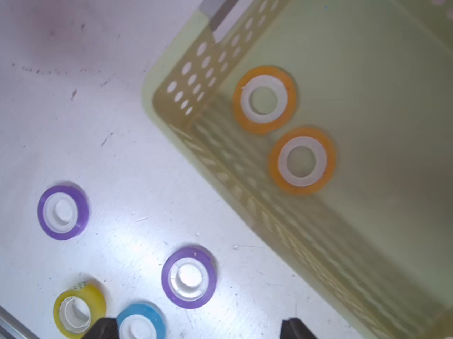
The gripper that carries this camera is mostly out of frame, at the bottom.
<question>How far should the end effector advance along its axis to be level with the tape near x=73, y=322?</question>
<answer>Looking down the gripper's axis, the fingertips are behind the tape near x=73, y=322 by 10.5 cm.</answer>
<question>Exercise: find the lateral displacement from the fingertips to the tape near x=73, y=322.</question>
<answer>Lining my fingers up with the tape near x=73, y=322 takes a sideways move of 13.8 cm to the left.</answer>
